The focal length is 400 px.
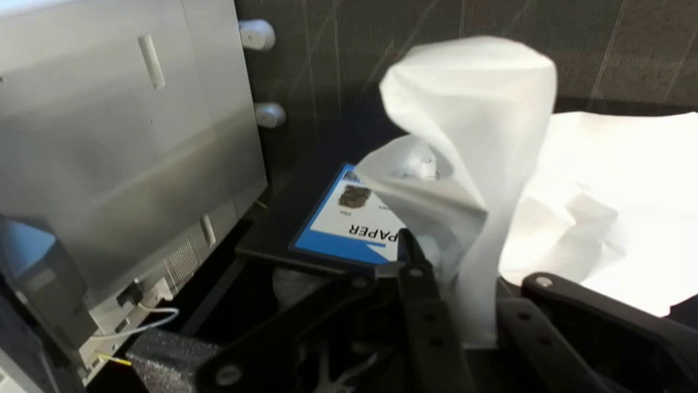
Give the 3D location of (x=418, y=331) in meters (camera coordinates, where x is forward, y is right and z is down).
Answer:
(0.091, 0.015, 0.030)

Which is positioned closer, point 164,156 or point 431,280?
point 431,280

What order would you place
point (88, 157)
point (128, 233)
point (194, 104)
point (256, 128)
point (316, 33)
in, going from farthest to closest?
point (256, 128)
point (316, 33)
point (194, 104)
point (128, 233)
point (88, 157)

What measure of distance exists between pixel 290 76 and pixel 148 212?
52.4 centimetres

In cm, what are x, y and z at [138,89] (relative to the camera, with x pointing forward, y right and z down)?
(76.5, -40.5, -20.9)

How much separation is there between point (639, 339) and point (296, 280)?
51.2 cm

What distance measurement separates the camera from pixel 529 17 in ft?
2.80

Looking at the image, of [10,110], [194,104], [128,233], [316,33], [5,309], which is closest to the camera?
[5,309]

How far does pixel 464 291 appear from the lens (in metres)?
0.12

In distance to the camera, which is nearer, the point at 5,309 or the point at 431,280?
the point at 431,280

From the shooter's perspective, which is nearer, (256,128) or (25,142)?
(25,142)

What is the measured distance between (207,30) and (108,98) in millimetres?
328

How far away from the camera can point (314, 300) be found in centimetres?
11.1

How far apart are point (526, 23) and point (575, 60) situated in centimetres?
13.4

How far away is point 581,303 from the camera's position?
11.0cm

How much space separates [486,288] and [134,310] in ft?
2.96

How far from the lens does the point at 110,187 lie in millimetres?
736

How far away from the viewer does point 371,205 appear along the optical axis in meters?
0.59

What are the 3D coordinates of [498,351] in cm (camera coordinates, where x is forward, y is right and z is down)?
(9.5, 3.5, 3.6)

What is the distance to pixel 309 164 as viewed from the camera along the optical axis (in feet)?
2.28

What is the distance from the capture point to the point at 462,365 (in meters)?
0.08

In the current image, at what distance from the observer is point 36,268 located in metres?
0.52

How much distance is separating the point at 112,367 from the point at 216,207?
43.2 cm
